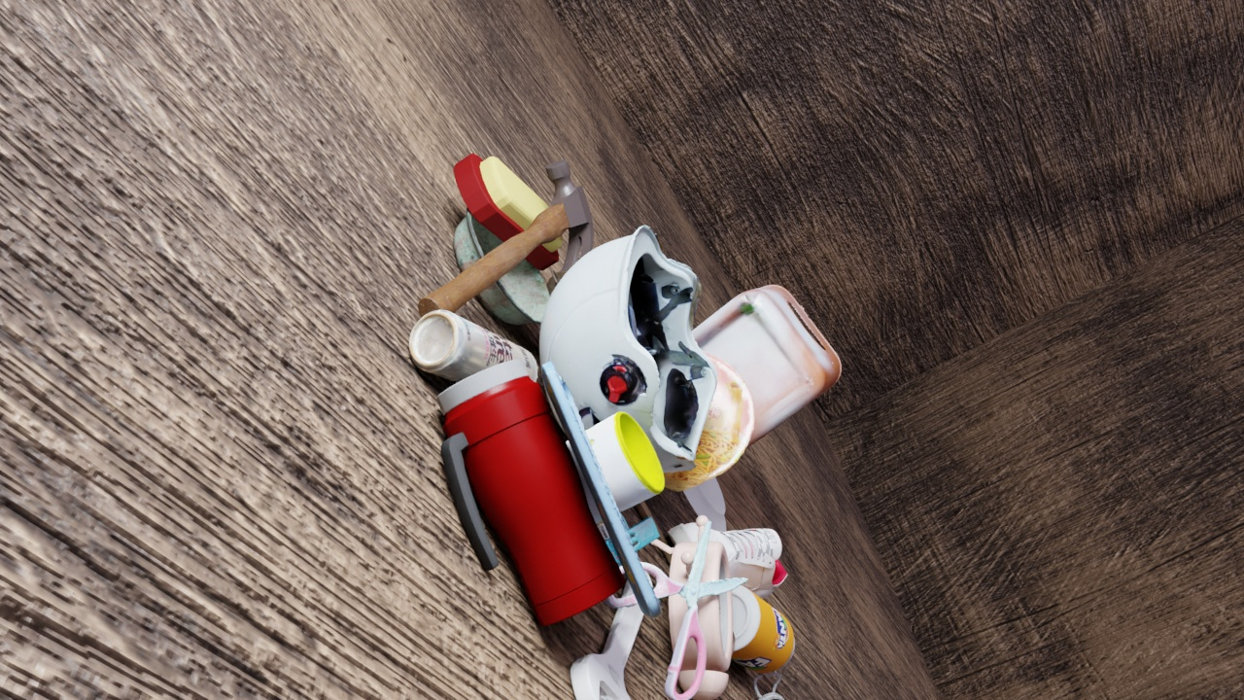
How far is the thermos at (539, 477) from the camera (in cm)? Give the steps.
Edges: (468, 376), (569, 618)
Physical span across the line of sight ≈ 20.7 cm
Span in the image = √((569 - 468)² + (618 - 376)²) = 262 px
Focal length ≈ 890 px
Distance from the camera = focal length · physical span / span in the image = 890 · 20.7 / 262 = 70.3 cm
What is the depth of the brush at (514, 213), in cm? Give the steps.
Edges: (455, 164), (558, 260)
Physical span across the line of sight ≈ 15.7 cm
Span in the image = √((558 - 455)² + (260 - 164)²) = 141 px
Distance from the camera = focal length · physical span / span in the image = 890 · 15.7 / 141 = 99.1 cm
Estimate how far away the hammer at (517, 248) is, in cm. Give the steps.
Edges: (565, 161), (420, 314)
Physical span across the line of sight ≈ 21.4 cm
Span in the image = √((565 - 420)² + (314 - 161)²) = 211 px
Distance from the camera = focal length · physical span / span in the image = 890 · 21.4 / 211 = 90.3 cm
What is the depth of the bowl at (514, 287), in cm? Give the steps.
Edges: (453, 240), (543, 314)
Physical span across the line of sight ≈ 12.8 cm
Span in the image = √((543 - 453)² + (314 - 240)²) = 117 px
Distance from the camera = focal length · physical span / span in the image = 890 · 12.8 / 117 = 97.4 cm
